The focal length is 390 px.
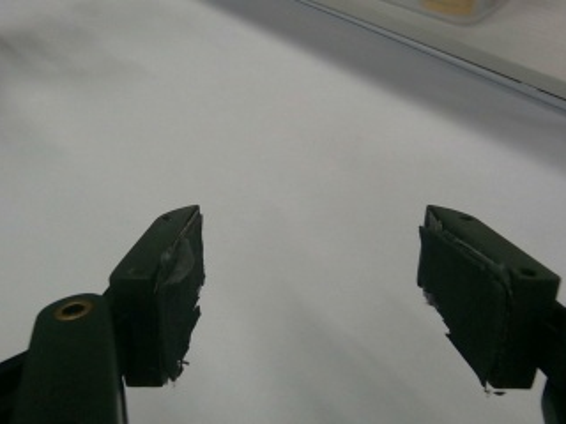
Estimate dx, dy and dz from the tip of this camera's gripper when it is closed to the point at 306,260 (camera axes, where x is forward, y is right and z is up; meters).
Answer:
(0.074, 0.004, -0.015)

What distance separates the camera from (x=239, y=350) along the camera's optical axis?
0.167 m

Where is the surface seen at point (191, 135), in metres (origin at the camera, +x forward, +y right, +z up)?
(0.246, -0.059, 0.050)

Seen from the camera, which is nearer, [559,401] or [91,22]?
[559,401]

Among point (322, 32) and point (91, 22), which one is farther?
point (91, 22)

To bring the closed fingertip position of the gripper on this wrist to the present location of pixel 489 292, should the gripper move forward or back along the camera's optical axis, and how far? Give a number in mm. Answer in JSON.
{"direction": "back", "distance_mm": 41}

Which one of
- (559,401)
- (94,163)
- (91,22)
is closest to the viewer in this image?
(559,401)

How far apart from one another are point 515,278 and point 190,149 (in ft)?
0.675

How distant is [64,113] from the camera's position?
0.272 meters

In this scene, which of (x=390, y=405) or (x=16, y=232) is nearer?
(x=390, y=405)

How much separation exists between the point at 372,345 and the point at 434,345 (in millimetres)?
25

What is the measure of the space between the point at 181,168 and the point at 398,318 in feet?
0.486

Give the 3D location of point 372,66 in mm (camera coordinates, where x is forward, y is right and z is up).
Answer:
(261, 61, 99)

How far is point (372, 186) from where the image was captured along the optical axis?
206 mm

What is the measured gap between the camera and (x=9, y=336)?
0.599ft

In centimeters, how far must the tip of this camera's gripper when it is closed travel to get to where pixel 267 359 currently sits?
7.6

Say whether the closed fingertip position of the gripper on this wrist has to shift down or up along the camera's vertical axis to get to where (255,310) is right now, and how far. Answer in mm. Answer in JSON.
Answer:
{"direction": "down", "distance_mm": 37}

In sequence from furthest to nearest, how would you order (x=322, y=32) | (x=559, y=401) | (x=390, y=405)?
(x=322, y=32) > (x=390, y=405) > (x=559, y=401)

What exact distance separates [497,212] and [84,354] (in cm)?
18.8

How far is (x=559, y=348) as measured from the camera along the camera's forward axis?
64 millimetres

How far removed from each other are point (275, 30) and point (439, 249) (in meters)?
0.264

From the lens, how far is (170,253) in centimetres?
7.7

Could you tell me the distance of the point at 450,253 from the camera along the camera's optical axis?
0.084 metres

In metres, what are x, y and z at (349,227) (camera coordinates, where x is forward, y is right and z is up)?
(0.194, 0.033, -0.008)

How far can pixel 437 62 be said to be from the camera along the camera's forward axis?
0.252 metres

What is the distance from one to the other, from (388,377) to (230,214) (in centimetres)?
11.0

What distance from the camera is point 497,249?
7.5 cm
